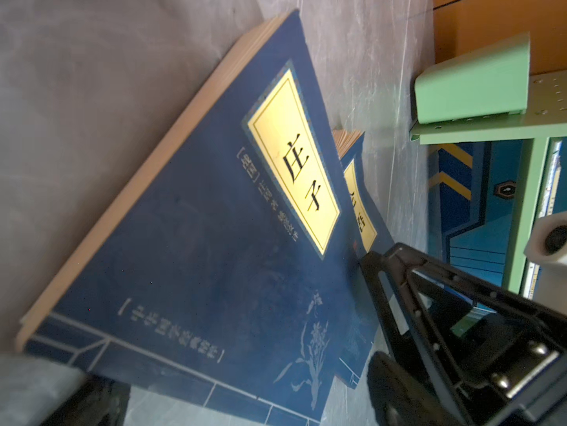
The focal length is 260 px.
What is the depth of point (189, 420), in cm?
12.3
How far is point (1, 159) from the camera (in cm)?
6.9
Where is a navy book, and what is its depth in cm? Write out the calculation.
Location: (199, 301)
Opposite edges: (166, 394), (281, 17)
Apparent size = √((281 − 166)² + (394 − 17)²) = 394 px
Actual size ≈ 13.5 cm
Distance = focal length × actual size ÷ apparent size = 260 × 13.5 ÷ 394 = 8.9 cm
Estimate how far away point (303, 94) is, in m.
0.12
